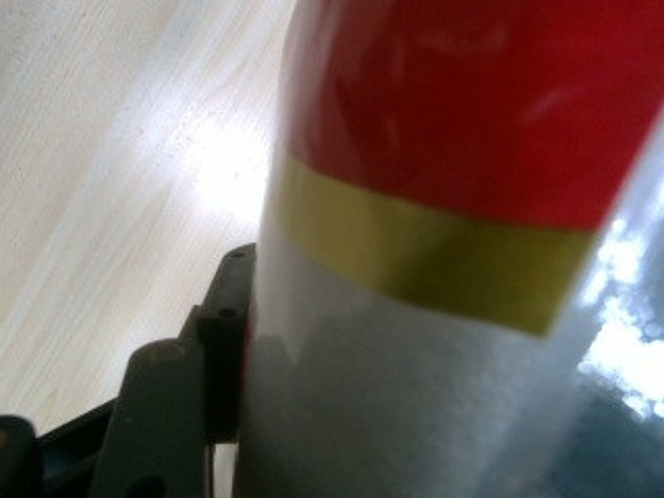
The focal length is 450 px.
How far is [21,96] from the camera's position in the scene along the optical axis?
0.164 m

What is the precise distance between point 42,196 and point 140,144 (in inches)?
2.33

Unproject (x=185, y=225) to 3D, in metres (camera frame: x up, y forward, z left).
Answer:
(0.017, 0.321, 0.107)

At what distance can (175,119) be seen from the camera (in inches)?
9.95

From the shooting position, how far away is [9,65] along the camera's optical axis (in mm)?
155

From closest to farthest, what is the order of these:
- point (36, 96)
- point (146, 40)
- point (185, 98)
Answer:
1. point (36, 96)
2. point (146, 40)
3. point (185, 98)

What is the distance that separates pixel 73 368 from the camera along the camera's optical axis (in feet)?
0.959

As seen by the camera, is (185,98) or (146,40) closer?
(146,40)

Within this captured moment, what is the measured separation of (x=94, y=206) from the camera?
23.1 centimetres

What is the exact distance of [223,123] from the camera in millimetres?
299

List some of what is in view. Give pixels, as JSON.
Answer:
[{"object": "bag", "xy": [484, 208]}]

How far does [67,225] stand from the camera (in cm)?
22.0

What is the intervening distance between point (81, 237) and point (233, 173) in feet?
0.436

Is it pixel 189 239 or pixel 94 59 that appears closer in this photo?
pixel 94 59

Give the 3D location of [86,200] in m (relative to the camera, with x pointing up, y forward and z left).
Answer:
(0.025, 0.223, 0.127)

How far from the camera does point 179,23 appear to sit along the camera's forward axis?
219mm
